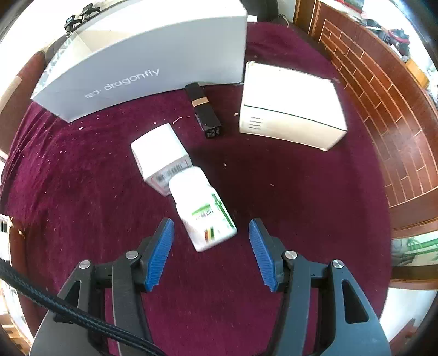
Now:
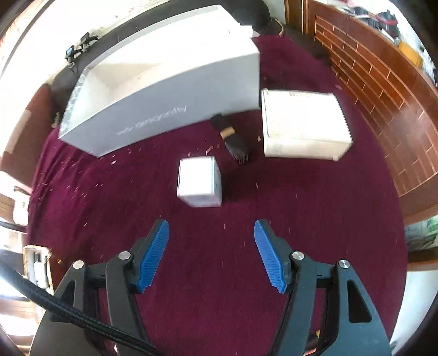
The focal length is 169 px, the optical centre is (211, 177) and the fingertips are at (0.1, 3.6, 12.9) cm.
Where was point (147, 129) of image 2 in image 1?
[117, 93]
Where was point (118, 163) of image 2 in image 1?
[85, 129]
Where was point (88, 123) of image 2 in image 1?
[58, 82]
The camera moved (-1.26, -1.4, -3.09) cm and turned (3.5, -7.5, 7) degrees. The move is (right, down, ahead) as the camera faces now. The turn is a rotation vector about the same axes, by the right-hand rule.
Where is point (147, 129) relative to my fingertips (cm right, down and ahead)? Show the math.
Same point in image 1: (117, 93)
Lens distortion: too large to triangulate
Depth by eye ~ 22.9 cm
Right of the camera ~ -9.4 cm
Down from the camera ~ -7.0 cm
Offset = (right, down, depth) - fingertips = (-9.4, -7.0, 22.9) - (0.1, 3.6, 12.9) = (-9.5, -10.6, 10.0) cm
Would closing now pinch that exact spot? no
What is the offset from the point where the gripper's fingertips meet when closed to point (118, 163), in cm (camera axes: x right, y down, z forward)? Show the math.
Same point in image 1: (85, 129)
Lens distortion: too large to triangulate
Depth by eye ~ 24.8 cm
Right of the camera ~ -15.3 cm
Down from the camera ~ -2.3 cm
Offset = (right, down, depth) - fingertips = (-15.3, -2.3, 24.8) - (0.1, 3.6, 12.9) = (-15.4, -5.9, 11.9) cm
Would closing now pinch that exact spot? no
